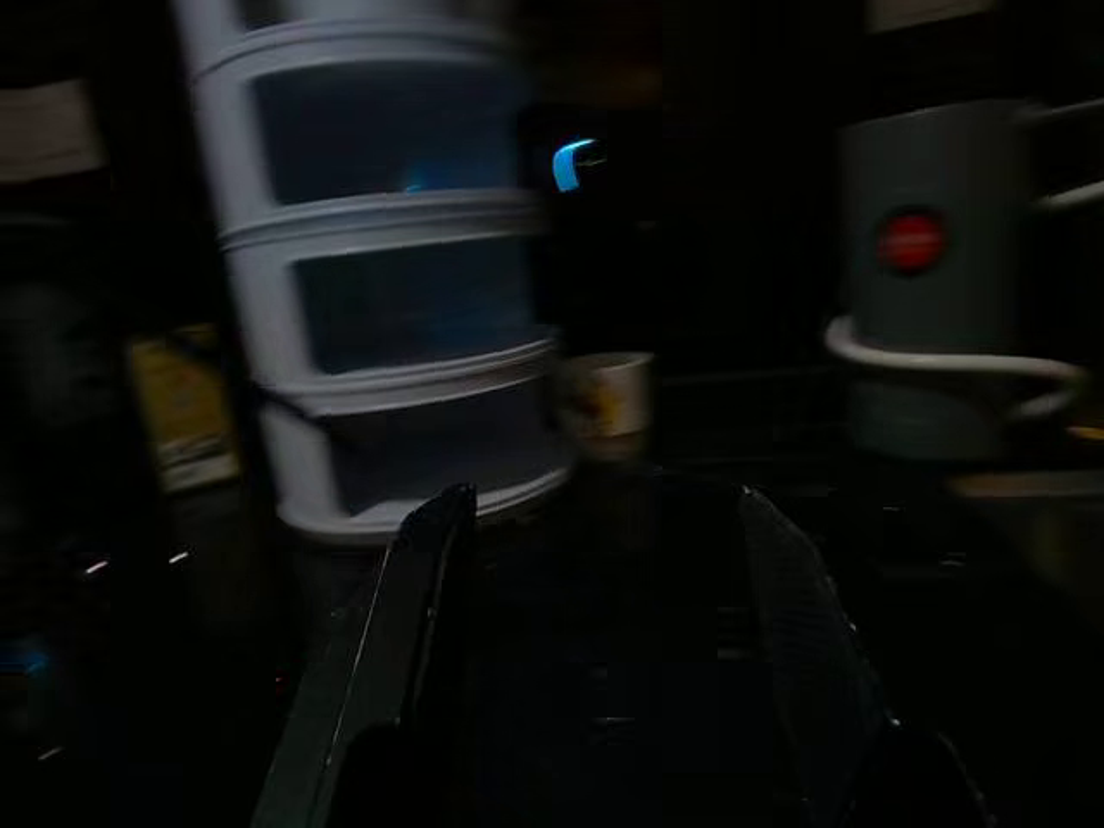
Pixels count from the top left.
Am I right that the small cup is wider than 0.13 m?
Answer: no
